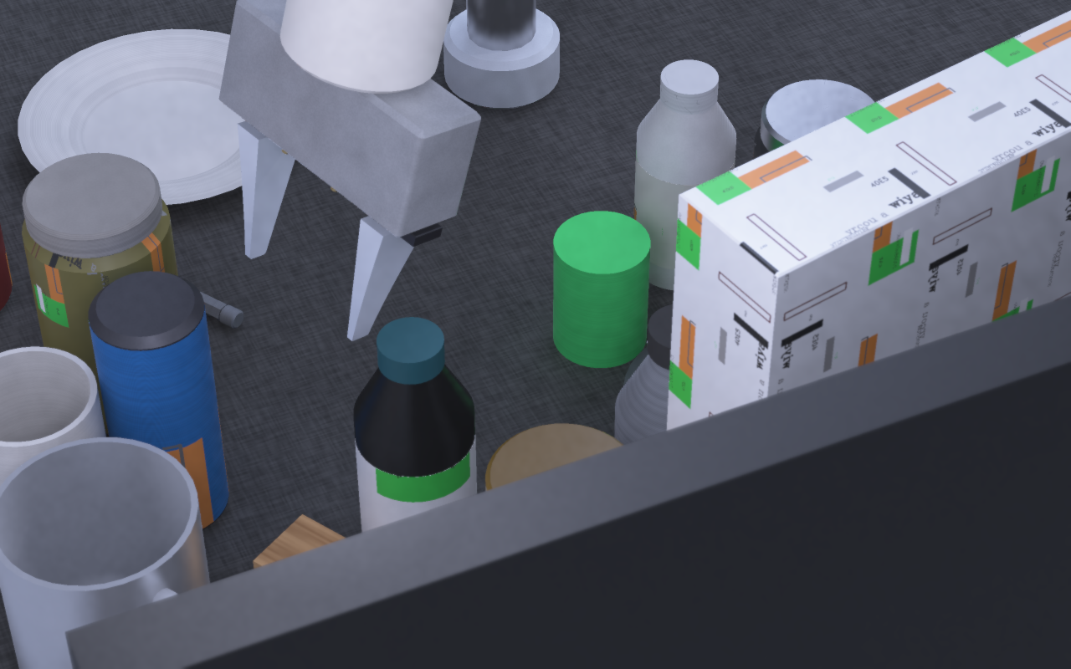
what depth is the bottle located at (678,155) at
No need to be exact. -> Approx. 1.2 m
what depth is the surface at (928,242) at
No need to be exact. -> Approx. 0.9 m
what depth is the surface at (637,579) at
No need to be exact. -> Approx. 0.6 m
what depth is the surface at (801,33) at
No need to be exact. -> Approx. 1.5 m
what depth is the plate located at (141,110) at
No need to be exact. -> Approx. 1.4 m
